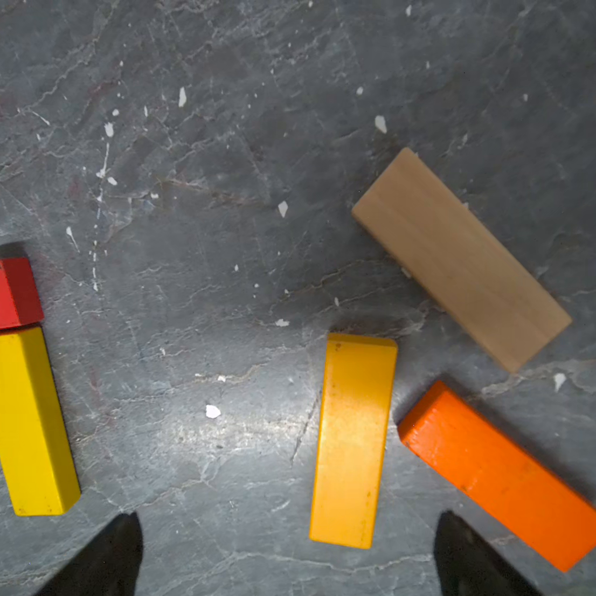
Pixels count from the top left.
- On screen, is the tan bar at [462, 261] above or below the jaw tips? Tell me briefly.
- The tan bar at [462, 261] appears above the jaw tips in the image.
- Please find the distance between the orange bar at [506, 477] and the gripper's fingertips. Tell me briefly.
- The gap is 10.7 centimeters.
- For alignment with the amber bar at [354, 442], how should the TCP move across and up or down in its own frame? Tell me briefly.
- Move 2.3 centimeters to the right and 2.6 centimeters down.
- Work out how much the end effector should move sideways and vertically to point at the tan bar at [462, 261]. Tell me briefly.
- Translate 6.3 centimeters to the right and 4.5 centimeters up.
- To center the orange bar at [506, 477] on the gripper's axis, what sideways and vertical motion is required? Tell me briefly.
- Go 8.8 centimeters to the right and 3.6 centimeters down.
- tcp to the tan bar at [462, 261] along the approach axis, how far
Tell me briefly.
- Something like 7.4 centimeters.
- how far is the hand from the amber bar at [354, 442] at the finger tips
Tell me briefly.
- About 6.7 centimeters from the amber bar at [354, 442].
